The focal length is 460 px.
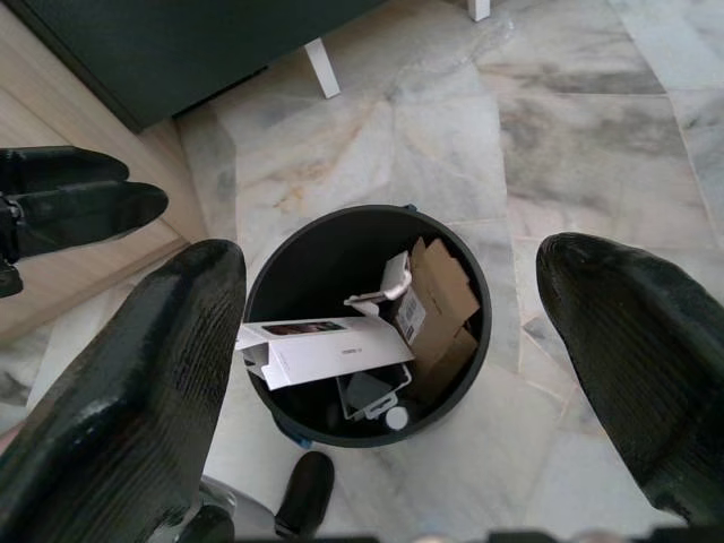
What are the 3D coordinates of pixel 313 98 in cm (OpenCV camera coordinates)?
(-10.0, -40.5, 111.8)

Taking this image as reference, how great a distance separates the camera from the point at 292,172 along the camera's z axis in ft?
3.387

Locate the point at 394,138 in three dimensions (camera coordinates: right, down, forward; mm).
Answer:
(86, -275, 997)

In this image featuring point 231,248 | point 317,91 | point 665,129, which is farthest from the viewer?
point 317,91

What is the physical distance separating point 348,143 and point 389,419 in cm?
63.6

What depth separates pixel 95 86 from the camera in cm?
79.8

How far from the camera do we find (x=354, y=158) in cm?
100.1

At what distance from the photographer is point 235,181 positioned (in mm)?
1065

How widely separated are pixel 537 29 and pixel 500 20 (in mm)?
93

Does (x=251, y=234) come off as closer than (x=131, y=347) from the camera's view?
No

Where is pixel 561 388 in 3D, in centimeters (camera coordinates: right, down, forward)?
(31.9, 19.1, 69.7)

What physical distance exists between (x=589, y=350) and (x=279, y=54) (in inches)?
35.70

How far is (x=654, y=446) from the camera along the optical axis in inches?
2.72

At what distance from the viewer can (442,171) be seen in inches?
36.53

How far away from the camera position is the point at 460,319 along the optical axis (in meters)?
0.520

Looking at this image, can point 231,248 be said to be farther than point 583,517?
No

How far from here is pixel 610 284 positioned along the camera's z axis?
0.075m

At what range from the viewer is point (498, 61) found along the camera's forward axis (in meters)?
1.016

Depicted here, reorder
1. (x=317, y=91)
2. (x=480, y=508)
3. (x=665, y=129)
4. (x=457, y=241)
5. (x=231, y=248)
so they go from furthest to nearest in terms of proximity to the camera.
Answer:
(x=317, y=91) → (x=665, y=129) → (x=480, y=508) → (x=457, y=241) → (x=231, y=248)

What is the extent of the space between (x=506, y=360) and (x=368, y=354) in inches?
10.20

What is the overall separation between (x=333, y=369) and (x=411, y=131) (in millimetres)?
623

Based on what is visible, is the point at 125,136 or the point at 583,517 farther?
the point at 125,136

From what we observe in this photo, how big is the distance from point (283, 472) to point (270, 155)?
2.244 feet
